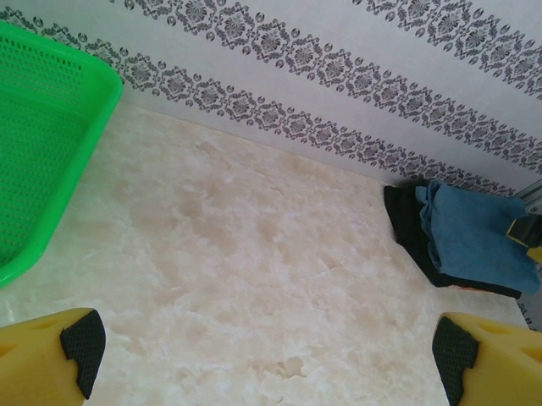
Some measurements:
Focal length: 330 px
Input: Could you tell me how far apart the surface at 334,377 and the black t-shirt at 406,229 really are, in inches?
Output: 14 inches
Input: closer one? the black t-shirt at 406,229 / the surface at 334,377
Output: the surface at 334,377
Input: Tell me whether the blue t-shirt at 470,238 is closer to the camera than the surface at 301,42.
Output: no
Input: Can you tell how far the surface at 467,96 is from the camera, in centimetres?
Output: 61 centimetres
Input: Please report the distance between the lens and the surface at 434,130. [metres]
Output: 0.68 metres
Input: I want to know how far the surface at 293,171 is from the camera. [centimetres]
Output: 68 centimetres
